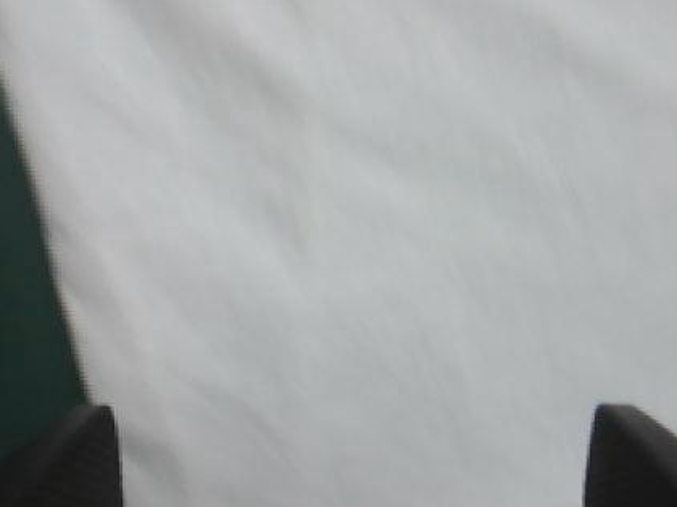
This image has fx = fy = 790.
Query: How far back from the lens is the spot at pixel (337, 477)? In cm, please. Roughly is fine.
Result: 20 centimeters.
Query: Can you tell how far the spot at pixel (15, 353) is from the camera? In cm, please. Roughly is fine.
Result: 18 centimeters.
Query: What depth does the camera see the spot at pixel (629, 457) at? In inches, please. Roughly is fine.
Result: 4 inches.
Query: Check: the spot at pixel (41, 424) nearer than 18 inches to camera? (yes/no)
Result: Yes.
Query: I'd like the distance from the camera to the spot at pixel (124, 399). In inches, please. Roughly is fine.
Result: 7 inches.
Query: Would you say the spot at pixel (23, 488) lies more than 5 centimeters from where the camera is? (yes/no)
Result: Yes.
